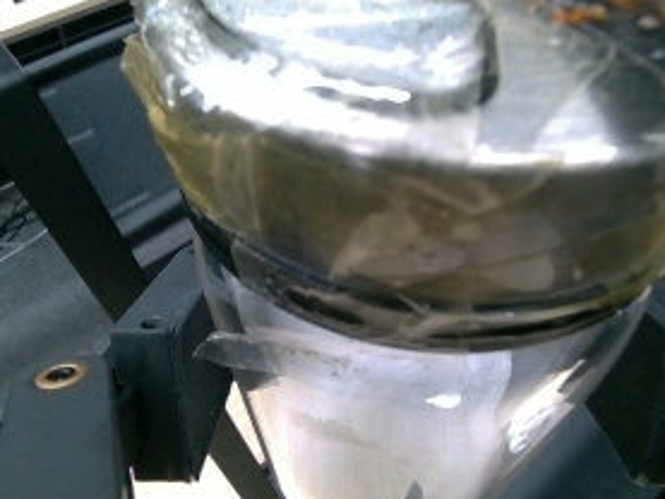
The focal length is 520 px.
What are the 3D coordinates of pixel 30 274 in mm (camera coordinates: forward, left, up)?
(1635, 932, -78)

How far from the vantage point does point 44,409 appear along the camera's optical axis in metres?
0.062

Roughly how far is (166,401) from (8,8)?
1528 mm

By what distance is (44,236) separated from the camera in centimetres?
177.7

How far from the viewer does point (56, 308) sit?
149.4cm

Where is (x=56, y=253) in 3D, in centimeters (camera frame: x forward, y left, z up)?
(169.4, 88.2, -1.2)

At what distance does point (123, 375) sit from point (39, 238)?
1.949 meters

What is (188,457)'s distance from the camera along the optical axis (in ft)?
0.249

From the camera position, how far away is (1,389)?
4.301 feet

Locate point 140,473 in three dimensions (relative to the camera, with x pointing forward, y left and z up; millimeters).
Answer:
(77, 28, -33)

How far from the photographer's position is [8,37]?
1.145 metres

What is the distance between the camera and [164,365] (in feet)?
0.235

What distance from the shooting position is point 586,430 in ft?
1.105

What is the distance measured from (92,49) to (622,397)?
180mm

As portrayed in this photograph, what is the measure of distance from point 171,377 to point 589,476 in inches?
12.96

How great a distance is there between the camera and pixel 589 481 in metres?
0.315

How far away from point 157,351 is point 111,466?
0.019 metres

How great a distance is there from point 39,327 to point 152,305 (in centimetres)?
159.1
